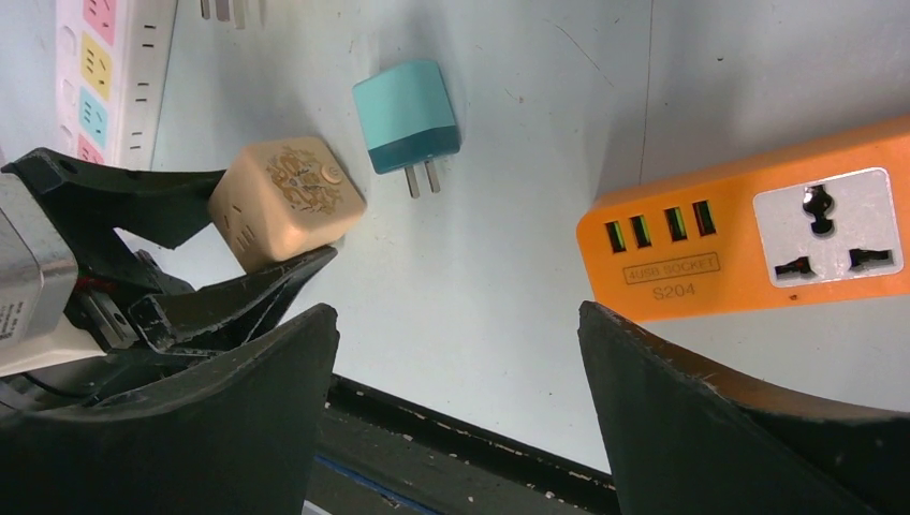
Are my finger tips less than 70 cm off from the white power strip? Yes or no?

yes

